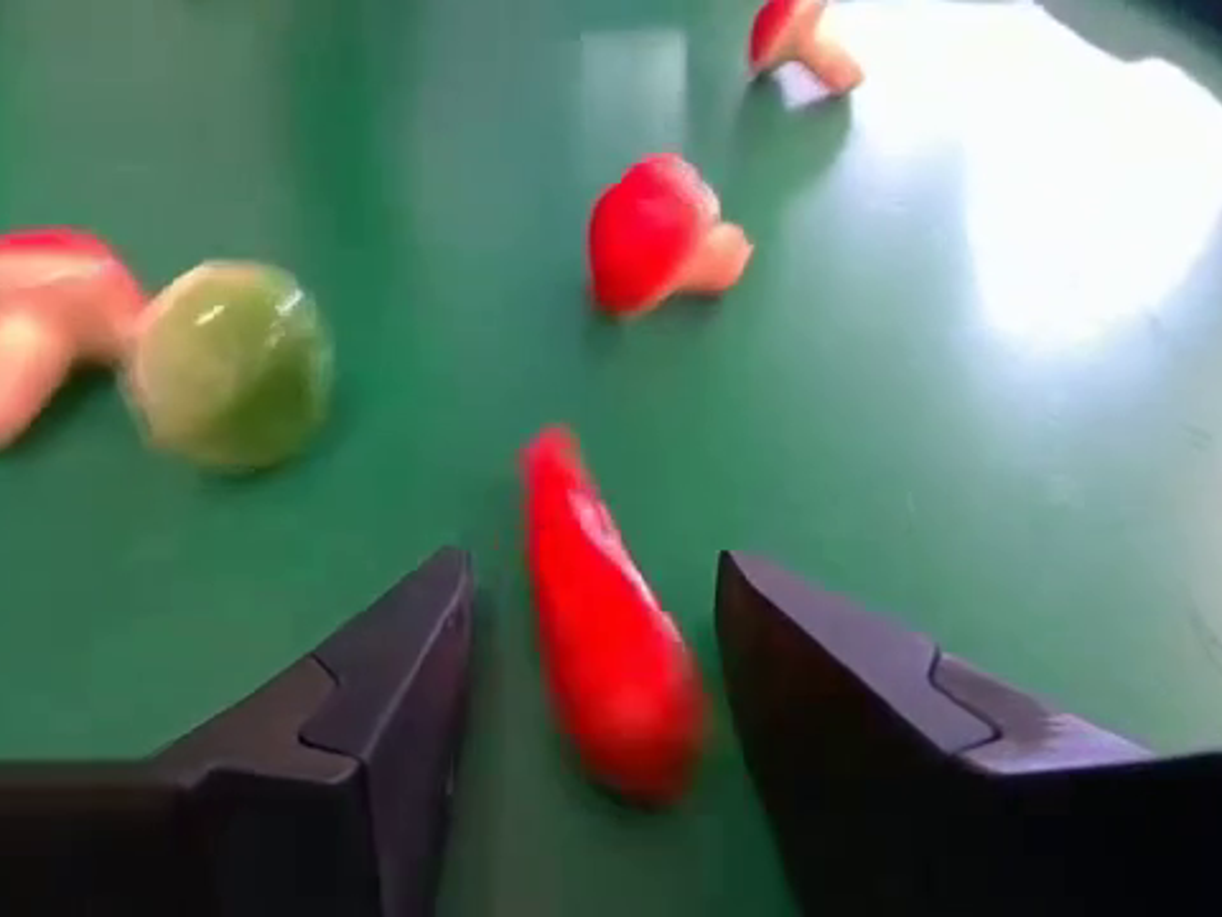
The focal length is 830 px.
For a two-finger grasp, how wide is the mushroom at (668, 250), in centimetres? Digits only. 2.9
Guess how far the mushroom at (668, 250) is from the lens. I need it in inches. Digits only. 5.9
